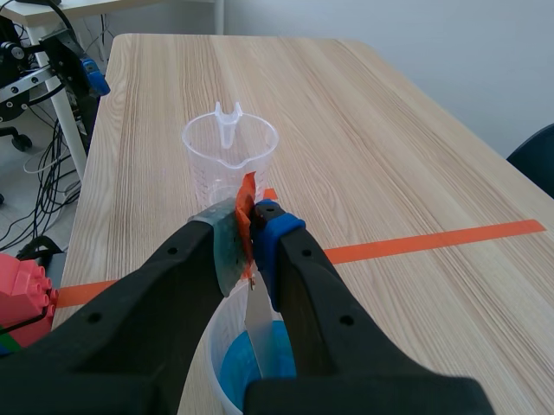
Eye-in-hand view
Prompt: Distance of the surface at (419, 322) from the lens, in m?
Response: 0.308 m

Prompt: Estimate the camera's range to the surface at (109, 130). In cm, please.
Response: 47.8 cm

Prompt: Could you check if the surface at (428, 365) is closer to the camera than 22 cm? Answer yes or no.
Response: No

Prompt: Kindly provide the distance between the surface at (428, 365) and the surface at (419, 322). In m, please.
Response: 0.039 m

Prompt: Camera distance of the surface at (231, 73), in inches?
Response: 25.8 in

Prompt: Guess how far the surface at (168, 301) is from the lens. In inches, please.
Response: 3.1 in

